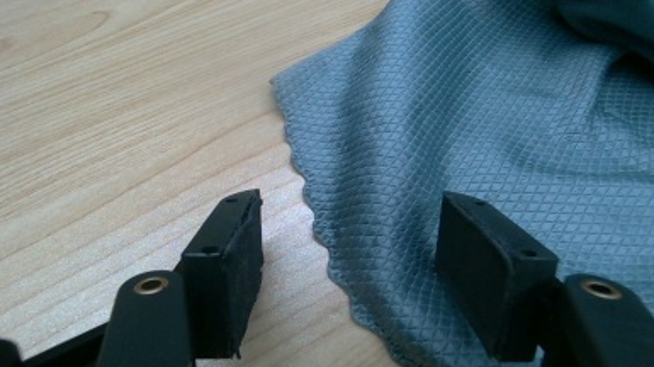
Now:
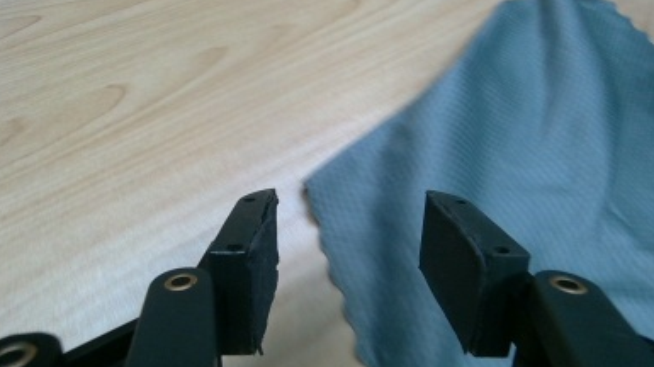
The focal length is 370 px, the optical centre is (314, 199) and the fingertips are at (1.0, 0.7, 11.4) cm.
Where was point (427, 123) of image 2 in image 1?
[395, 37]
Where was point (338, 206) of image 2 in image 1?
[308, 102]
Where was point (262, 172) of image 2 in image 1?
[232, 74]
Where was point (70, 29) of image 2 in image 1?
out of view
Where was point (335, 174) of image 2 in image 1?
[304, 72]
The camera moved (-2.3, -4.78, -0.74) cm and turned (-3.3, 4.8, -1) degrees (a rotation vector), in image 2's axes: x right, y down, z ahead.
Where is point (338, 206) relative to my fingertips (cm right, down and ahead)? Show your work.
In image 1: (308, 102)
Lens distortion: small
Corrected for the turn = (308, 102) rotated by (3.3, -4.8, 1) degrees = (278, 78)
Shift in y = 78 - 206 = -128 px
Pixels from centre = 78 - 199 = -121 px
Depth = (focal length * move down - pixels from centre * move ahead) / shift = (370 * (-4.78) - (-121) * (-0.74)) / (-128) = (-1768.6 - 89.54) / (-128) = -1858.14 / (-128) = 14.5 cm
Right of the camera = (x - centre x) * depth / focal length = (338 - 314) * 14.5 / 370 = 0.9 cm
Down from the camera = (y - centre y) * depth / focal length = (206 - 199) * 14.5 / 370 = 0.3 cm
From the fingertips = (right, down, depth) - fingertips = (0.9, 0.3, 14.5) - (1.0, 0.7, 11.4) = (-0.1, -0.4, 3.1) cm
Would closing now pinch that exact spot? no
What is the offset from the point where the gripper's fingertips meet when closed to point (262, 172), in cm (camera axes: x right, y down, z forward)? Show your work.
In image 1: (232, 74)
Lens distortion: small
Corrected for the turn = (232, 74) rotated by (3.3, -4.8, 1) degrees = (199, 45)
Shift in y = 45 - 172 = -127 px
Pixels from centre = 45 - 199 = -154 px
Depth = (focal length * move down - pixels from centre * move ahead) / shift = (370 * (-4.78) - (-154) * (-0.74)) / (-127) = (-1768.6 - 113.96) / (-127) = -1882.56 / (-127) = 14.8 cm
Right of the camera = (x - centre x) * depth / focal length = (262 - 314) * 14.8 / 370 = -2.1 cm
Down from the camera = (y - centre y) * depth / focal length = (172 - 199) * 14.8 / 370 = -1.1 cm
From the fingertips = (right, down, depth) - fingertips = (-2.1, -1.1, 14.8) - (1.0, 0.7, 11.4) = (-3.1, -1.8, 3.4) cm
Would closing now pinch that exact spot? no
